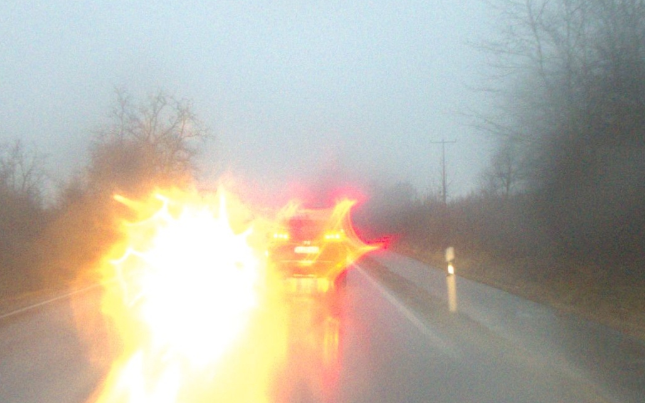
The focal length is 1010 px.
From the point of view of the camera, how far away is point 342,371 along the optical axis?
2063 centimetres

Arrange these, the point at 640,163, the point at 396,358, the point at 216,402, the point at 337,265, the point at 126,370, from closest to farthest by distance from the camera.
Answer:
1. the point at 216,402
2. the point at 126,370
3. the point at 396,358
4. the point at 337,265
5. the point at 640,163

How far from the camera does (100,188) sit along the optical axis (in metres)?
51.2

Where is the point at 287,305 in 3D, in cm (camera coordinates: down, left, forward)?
(205, 72, 2078)

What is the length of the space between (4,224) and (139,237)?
64.6 feet

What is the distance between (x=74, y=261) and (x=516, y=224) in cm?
2798

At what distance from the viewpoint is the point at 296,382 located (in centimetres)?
2052

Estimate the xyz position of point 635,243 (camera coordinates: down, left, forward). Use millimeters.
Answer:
(1160, -9153, 29480)

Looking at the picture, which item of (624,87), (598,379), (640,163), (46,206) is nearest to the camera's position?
(598,379)

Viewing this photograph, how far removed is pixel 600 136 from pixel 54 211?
1959 centimetres

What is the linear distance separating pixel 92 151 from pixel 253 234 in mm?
31662

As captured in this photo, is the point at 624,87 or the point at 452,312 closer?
the point at 452,312

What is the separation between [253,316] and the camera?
20.6m

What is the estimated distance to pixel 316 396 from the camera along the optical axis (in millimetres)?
20593

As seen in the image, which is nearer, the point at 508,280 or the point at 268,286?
the point at 268,286

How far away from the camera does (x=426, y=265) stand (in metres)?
17.1

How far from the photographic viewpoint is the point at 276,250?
68.5 ft

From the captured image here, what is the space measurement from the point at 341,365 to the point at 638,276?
6.36 m

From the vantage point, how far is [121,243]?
49.0m

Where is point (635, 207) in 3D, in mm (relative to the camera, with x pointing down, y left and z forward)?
(171, -9218, 29690)

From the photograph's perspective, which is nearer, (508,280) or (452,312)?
(452,312)

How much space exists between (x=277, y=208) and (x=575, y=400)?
12.3 m

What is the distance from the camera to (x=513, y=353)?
12.6 metres
